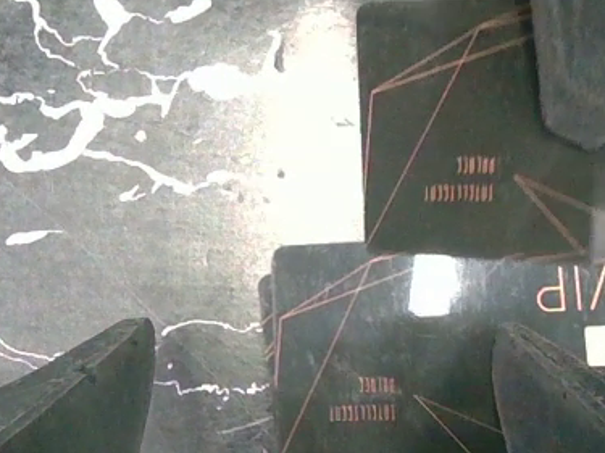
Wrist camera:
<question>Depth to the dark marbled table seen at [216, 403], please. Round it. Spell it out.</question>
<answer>Seventeen centimetres.</answer>
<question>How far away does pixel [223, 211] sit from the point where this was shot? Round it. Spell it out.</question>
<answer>Seventeen centimetres.</answer>
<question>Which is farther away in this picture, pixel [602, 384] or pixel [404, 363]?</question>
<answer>Pixel [404, 363].</answer>
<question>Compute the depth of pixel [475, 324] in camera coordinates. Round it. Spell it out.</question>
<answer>Fifteen centimetres.</answer>
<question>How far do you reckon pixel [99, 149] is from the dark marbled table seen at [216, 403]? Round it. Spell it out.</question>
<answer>Seven centimetres.</answer>
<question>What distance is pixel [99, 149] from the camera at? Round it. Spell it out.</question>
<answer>Seventeen centimetres.</answer>
